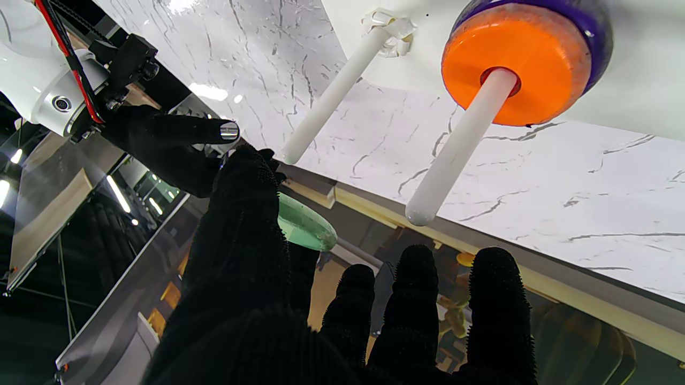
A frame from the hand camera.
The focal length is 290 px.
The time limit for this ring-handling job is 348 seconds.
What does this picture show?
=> It shows black-gloved fingers by a white marbled surface with two white rods, one of them carrying an orange ring and a purple ring.
Does the bare rod at (332, 97) appear closer to the camera than the surface at (472, 113) in this picture? Write 1 for yes and 0 for no.
=> 0
How far is the bare rod at (332, 97) from the surface at (485, 230)? A rough figure will do.
=> Approximately 31 cm
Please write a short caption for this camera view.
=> Black robotic fingers near two white rods, one holding orange and purple rings.
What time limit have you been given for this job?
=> 348 seconds
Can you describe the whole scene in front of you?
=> My black-gloved fingers reach in from the bottom, with another black hand or gripper on a white arm to the left, and a pale green object is partly hidden behind my fingers. Above is a white, marble-patterned surface with two white rods, one of which passes through an orange ring and a purple one. Dark surroundings with lights show at the left edge.
Depth comparison between the surface at (516, 60) and the surface at (526, 276): which is farther?
=> The surface at (526, 276)
